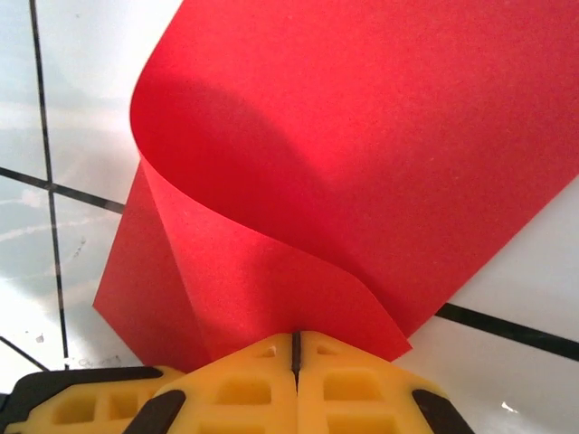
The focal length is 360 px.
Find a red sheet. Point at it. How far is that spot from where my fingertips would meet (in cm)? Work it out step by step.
Where the fingertips would meet: pixel (297, 352), depth ≈ 9.3 cm
Red sheet: pixel (332, 146), depth ≈ 8.2 cm
Forward = object depth − fingertip depth = 8.2 − 9.3 = -1.1 cm
Right of the fingertips ≈ 0.8 cm
Down from the fingertips ≈ -5.1 cm
Distance = √(forward² + right² + down²) = √((-1.1)² + 0.8² + (-5.1)²) = 5.3 cm
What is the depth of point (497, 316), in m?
0.074
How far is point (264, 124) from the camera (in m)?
0.088
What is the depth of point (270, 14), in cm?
8.1
